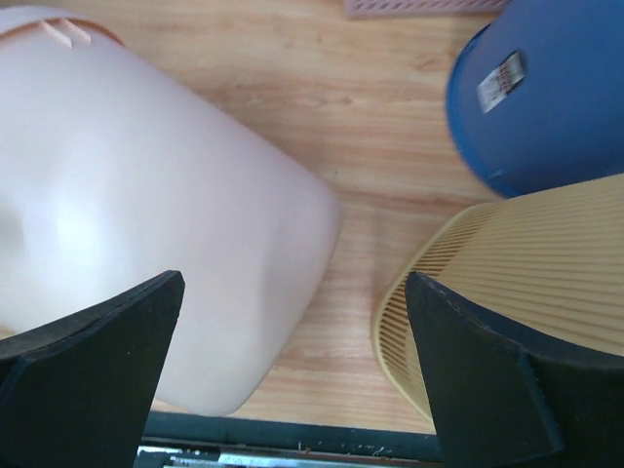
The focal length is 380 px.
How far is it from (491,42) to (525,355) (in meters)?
0.387

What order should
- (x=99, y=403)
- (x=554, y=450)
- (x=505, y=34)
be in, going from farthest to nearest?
(x=505, y=34) → (x=99, y=403) → (x=554, y=450)

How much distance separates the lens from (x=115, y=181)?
0.210 metres

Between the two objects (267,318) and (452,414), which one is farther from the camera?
(267,318)

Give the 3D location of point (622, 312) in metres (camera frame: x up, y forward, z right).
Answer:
(-0.035, 0.162, 0.135)

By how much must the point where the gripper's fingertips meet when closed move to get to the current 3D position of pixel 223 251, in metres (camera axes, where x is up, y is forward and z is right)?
(0.008, 0.079, -0.045)

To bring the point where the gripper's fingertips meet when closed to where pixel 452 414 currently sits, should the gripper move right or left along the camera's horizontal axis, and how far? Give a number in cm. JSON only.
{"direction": "right", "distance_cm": 4.6}

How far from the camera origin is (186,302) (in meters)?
0.217

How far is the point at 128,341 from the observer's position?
0.348 feet

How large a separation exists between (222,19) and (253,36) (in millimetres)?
44

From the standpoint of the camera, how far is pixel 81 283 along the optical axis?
20.7cm

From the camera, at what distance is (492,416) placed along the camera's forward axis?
3.19 inches

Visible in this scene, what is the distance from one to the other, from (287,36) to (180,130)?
28.2 centimetres

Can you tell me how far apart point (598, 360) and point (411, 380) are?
27.4 centimetres

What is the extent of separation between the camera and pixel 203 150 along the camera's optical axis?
0.237 m

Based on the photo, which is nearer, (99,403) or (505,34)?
(99,403)

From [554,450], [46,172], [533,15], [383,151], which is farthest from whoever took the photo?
[383,151]

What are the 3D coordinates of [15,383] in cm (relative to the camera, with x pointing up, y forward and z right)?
(-2.7, 6.6, -5.1)

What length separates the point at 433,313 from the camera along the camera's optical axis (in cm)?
11.9

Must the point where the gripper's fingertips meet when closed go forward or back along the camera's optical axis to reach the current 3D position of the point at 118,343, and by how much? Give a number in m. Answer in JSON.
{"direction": "back", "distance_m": 0.049}

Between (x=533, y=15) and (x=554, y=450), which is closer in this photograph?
(x=554, y=450)

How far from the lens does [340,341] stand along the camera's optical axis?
41.8 centimetres

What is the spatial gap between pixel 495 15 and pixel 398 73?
0.471 feet

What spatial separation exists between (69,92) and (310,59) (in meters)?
0.301

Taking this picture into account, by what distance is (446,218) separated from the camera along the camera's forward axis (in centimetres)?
43.5

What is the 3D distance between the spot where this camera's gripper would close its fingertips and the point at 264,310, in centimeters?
9.3

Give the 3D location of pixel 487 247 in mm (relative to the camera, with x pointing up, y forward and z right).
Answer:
(-12, 289, 136)
